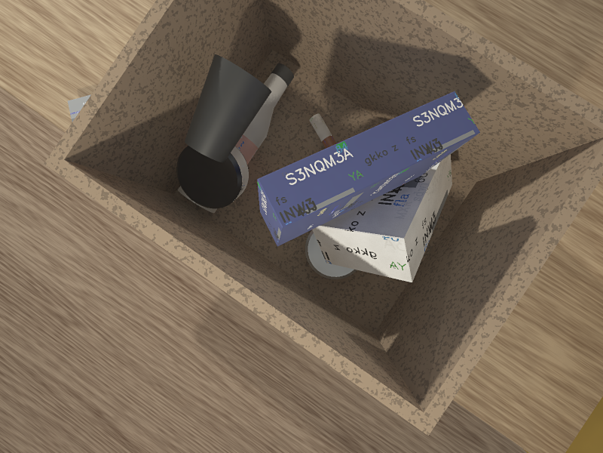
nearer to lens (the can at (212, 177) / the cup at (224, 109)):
The cup.
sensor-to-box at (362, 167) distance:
9.0 inches.
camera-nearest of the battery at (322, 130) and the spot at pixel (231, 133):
The spot at pixel (231, 133).
